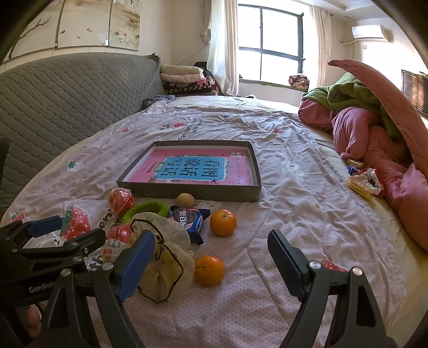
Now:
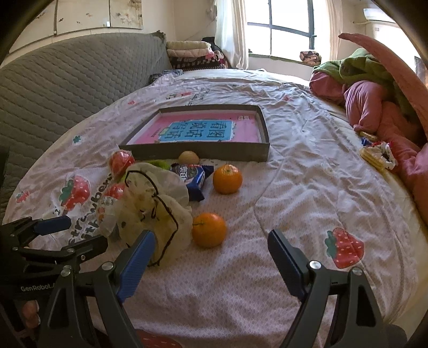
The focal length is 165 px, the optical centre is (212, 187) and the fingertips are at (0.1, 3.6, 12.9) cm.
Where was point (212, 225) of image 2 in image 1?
[213, 267]
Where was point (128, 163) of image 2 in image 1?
[128, 202]
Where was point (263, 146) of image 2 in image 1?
[255, 188]
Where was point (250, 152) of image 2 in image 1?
[243, 194]
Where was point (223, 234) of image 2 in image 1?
[222, 274]
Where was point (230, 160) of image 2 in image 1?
[225, 201]
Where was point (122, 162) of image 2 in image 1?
[122, 201]
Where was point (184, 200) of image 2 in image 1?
[186, 244]
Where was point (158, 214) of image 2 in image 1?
[163, 258]
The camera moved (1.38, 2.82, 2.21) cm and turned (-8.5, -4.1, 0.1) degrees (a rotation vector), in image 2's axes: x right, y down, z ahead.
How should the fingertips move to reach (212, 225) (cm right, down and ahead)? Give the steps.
Match in image 1: (213, 267)
Lens distortion: too large to triangulate
Depth by eye ~ 16.6 cm
Right of the camera = (x - centre x) * depth / focal length = (212 - 212) * 16.6 / 165 = 0.0 cm
Down from the camera = (y - centre y) * depth / focal length = (225 - 187) * 16.6 / 165 = 3.8 cm
Offset = (right, down, depth) - fingertips = (0.0, 3.8, 16.6) - (0.1, 3.6, 12.9) = (-0.1, 0.2, 3.7) cm
If I closed now, would that point be between the fingertips? no
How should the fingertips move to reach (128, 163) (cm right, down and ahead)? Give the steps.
Match in image 1: (128, 202)
Lens distortion: large, but it mostly cancels out here
With the camera's turn undone = (128, 202) rotated by (8.5, 4.1, -0.1) degrees = (143, 178)
Shift in x = 143 - 128 = 15 px
Pixels from centre = 143 - 212 = -69 px
Depth = (focal length * move right - pixels from centre * move ahead) / shift = (165 * 1.38 - (-69) * 2.21) / 15 = (227.7 - (-152.49)) / 15 = 380.19 / 15 = 25.3 cm
Right of the camera ~ -14.4 cm
Down from the camera ~ -4.1 cm
Offset = (right, down, depth) - fingertips = (-14.4, -4.1, 25.3) - (0.1, 3.6, 12.9) = (-14.5, -7.7, 12.4) cm
If I closed now, would that point be between the fingertips? no
